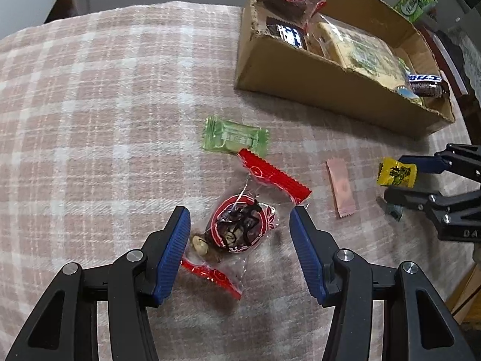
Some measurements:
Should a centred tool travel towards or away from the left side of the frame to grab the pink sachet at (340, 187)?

Away from.

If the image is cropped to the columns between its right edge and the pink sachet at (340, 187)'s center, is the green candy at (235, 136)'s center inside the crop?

No.

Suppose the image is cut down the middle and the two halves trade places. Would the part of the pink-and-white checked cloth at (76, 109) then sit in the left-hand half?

No.

